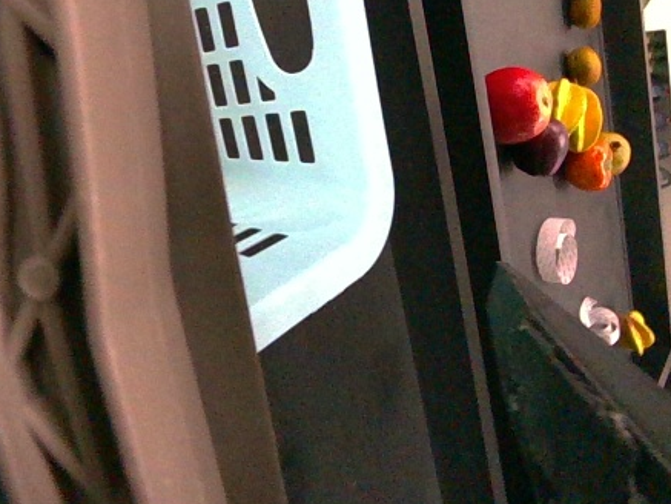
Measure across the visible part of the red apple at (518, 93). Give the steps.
Actual span ≈ 9.5 cm
Endpoints: (514, 66), (527, 140)
Apparent span = √((527 - 514)² + (140 - 66)²) = 75 px
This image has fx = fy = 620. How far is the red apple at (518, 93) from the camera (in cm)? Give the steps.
Depth = focal length × actual span / apparent span = 620 × 9.5 / 75 = 78.5 cm
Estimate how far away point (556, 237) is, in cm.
95.9
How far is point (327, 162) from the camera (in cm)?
29.3
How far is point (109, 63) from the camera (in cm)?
7.1
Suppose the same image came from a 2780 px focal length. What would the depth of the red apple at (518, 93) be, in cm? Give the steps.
Depth = focal length × actual span / apparent span = 2780 × 9.5 / 75 = 352.1 cm
